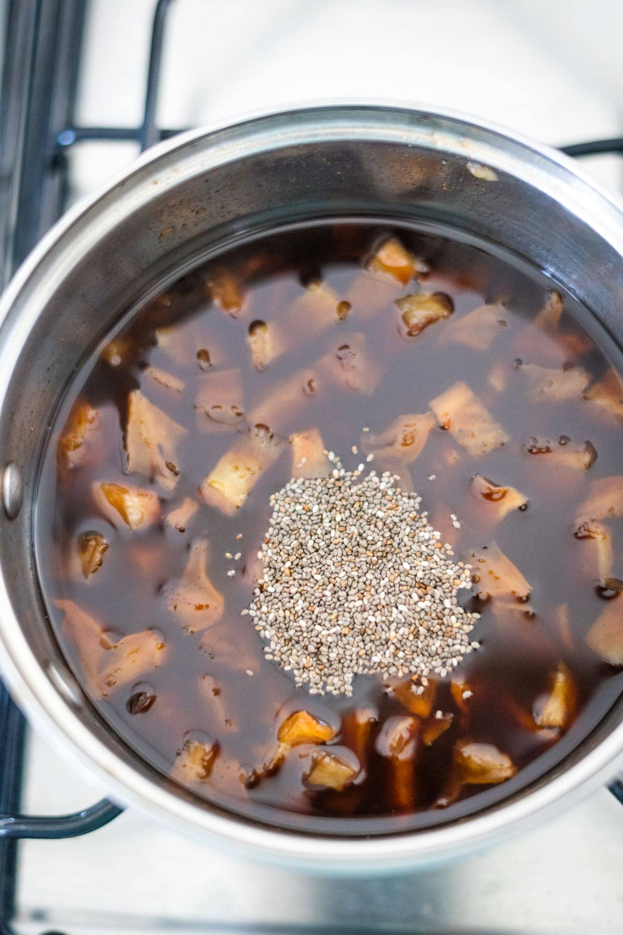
**Question:** how long the fruit chunk at [110, 651] is in inches?
**Answer:** About 1.2 in.

**Question:** How broad is the chia seed pile in inches?
**Answer:** I'd put it at 2.5 in.

**Question:** The fruit chunk at [110, 651] to the chia seed pile at [357, 584], how far in inches?
**Answer:** Around 2.6 in, point to point.

**Question:** Before the grasp: does the fruit chunk at [110, 651] fit within a 0.3 in grip aperture? Yes or no?
**Answer:** no

